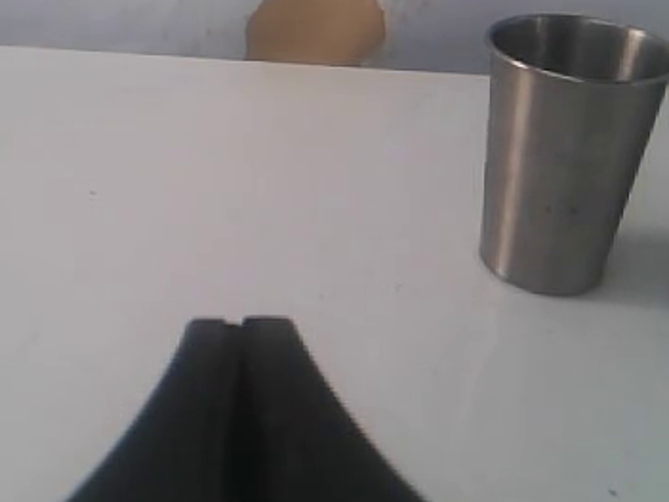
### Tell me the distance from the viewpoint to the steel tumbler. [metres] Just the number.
0.437

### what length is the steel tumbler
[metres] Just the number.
0.144

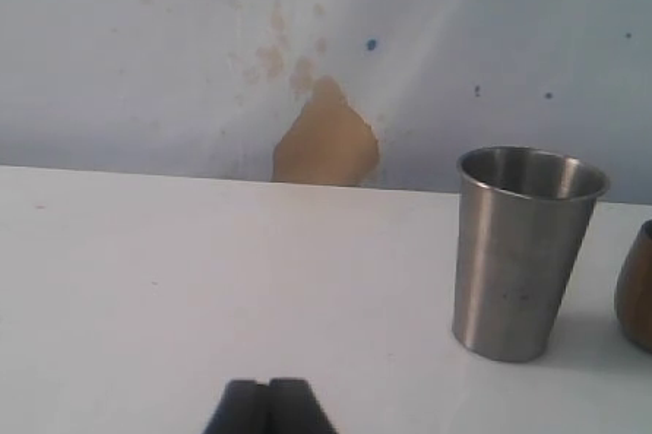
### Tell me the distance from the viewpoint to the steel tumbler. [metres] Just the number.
0.436

